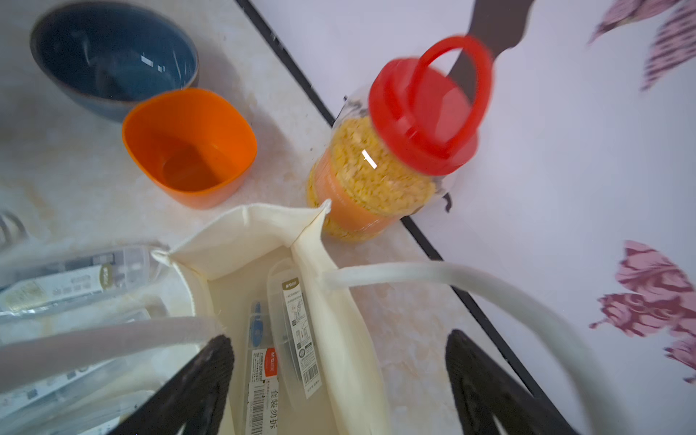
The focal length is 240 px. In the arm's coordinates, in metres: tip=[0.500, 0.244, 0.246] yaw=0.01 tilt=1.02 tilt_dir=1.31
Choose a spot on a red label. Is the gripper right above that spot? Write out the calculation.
Red label: pixel (269, 361)
Where the gripper would land: (266, 350)
Error right in the picture: about 0.005 m
Error up in the picture: about -0.009 m
Picture right, in the arm's axes = (cos(yaw), sin(yaw)) = (cos(0.01), sin(0.01)) = (1.000, 0.010)
Picture up, in the arm's axes = (-sin(yaw), cos(yaw)) = (-0.010, 1.000)
Move = error right * picture right + error up * picture up = 0.005 * (1.000, 0.010) + (-0.009) * (-0.010, 1.000) = (0.005, -0.009) m
Target = tip + move = (0.500, 0.244) + (0.005, -0.009) = (0.505, 0.235) m
Distance to move = sqrt(0.005^2 + (-0.009)^2) = 0.010 m
Lined up (within 0.02 m)? 0.010 < 0.02, so yes
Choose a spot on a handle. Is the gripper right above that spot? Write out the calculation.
Handle: pixel (462, 136)
Where the gripper would land: (266, 350)
Error right in the picture: about 0.096 m
Error up in the picture: about 0.134 m
Picture right, in the arm's axes = (cos(yaw), sin(yaw)) = (cos(0.01), sin(0.01)) = (1.000, 0.010)
Picture up, in the arm's axes = (-sin(yaw), cos(yaw)) = (-0.010, 1.000)
Move = error right * picture right + error up * picture up = 0.096 * (1.000, 0.010) + 0.134 * (-0.010, 1.000) = (0.095, 0.135) m
Target = tip + move = (0.500, 0.244) + (0.095, 0.135) = (0.595, 0.379) m
Distance to move = sqrt(0.095^2 + 0.135^2) = 0.165 m
Lined up (within 0.02 m)? 0.165 >= 0.02, so no
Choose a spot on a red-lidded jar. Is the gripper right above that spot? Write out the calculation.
Red-lidded jar: pixel (404, 138)
Where the gripper would land: (266, 350)
Error right in the picture: about 0.058 m
Error up in the picture: about 0.136 m
Picture right, in the arm's axes = (cos(yaw), sin(yaw)) = (cos(0.01), sin(0.01)) = (1.000, 0.010)
Picture up, in the arm's axes = (-sin(yaw), cos(yaw)) = (-0.010, 1.000)
Move = error right * picture right + error up * picture up = 0.058 * (1.000, 0.010) + 0.136 * (-0.010, 1.000) = (0.057, 0.137) m
Target = tip + move = (0.500, 0.244) + (0.057, 0.137) = (0.557, 0.381) m
Distance to move = sqrt(0.057^2 + 0.137^2) = 0.148 m
Lined up (within 0.02 m)? 0.148 >= 0.02, so no
